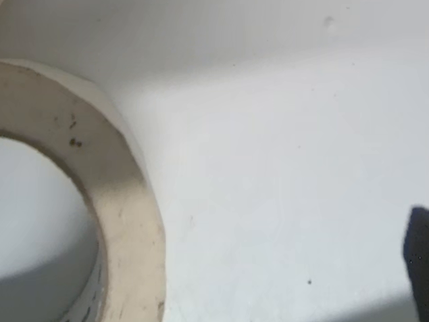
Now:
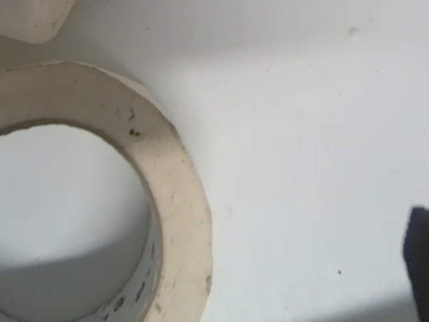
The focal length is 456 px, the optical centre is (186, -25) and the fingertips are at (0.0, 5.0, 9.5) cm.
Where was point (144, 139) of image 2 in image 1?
[88, 150]
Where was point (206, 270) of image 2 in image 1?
[158, 296]
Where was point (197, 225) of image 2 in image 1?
[149, 246]
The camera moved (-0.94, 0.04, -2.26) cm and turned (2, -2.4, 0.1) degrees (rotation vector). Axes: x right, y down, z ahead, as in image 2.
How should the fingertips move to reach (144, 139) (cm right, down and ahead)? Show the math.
Match in image 1: (88, 150)
Lens distortion: small
Corrected for the turn = (88, 150) rotated by (-2, 2.4, -0.1) degrees = (107, 167)
Disparity in x = 107 - 144 = -37 px
Pixels from centre = 107 - 186 = -79 px
Depth = (focal length * move right - pixels from centre * move ahead) / disparity = (456 * (-0.94) - (-79) * (-2.26)) / (-37) = (-428.64 - 178.54) / (-37) = -607.18 / (-37) = 16.4 cm
Right of the camera ≈ -1.5 cm
Down from the camera ≈ 5.5 cm
Offset = (right, down, depth) - fingertips = (-1.5, 5.5, 16.4) - (0.0, 5.0, 9.5) = (-1.5, 0.5, 6.9) cm
Is that point where the fingertips would close? no
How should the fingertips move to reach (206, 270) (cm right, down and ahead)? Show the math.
Match in image 1: (158, 296)
Lens distortion: small
Corrected for the turn = (158, 296) rotated by (-2, 2.4, -0.1) degrees = (177, 320)
Disparity in y = 320 - 270 = 50 px
Pixels from centre = 320 - (-25) = 345 px
Depth = (focal length * move down - pixels from centre * move ahead) / disparity = (456 * 0.04 - 345 * (-2.26)) / 50 = (18.24 - (-779.7)) / 50 = 797.94 / 50 = 16.0 cm
Right of the camera ≈ 0.7 cm
Down from the camera ≈ 9.7 cm
Offset = (right, down, depth) - fingertips = (0.7, 9.7, 16.0) - (0.0, 5.0, 9.5) = (0.7, 4.7, 6.5) cm
Is that point where the fingertips would close? no
